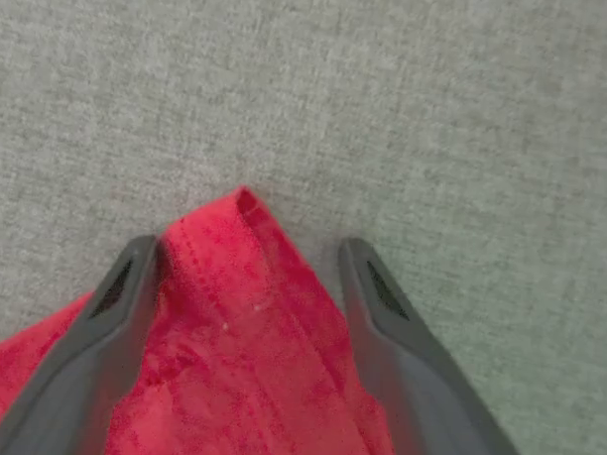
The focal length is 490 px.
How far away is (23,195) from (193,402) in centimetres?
5.4

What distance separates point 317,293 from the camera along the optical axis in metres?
0.101

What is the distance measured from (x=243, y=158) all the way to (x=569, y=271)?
7.3 cm

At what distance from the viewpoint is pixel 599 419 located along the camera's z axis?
0.113m

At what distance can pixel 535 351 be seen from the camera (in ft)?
0.360

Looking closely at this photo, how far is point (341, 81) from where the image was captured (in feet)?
0.331

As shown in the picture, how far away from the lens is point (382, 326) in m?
0.083

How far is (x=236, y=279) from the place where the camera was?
9.7 cm

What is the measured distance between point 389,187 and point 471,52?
34 millimetres

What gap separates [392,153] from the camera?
0.103 meters

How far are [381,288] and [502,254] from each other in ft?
0.106

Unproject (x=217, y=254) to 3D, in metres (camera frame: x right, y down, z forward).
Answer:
(-0.017, 0.005, 0.096)

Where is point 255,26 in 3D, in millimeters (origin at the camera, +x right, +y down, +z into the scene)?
(-10, -42, 98)

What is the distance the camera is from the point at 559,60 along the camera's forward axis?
10.8 cm

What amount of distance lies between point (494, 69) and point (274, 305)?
68 millimetres

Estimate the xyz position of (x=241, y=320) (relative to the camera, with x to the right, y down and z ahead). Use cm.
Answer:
(-1.3, 1.8, 9.8)

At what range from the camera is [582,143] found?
10.9 cm

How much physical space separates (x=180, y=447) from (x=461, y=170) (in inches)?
3.15
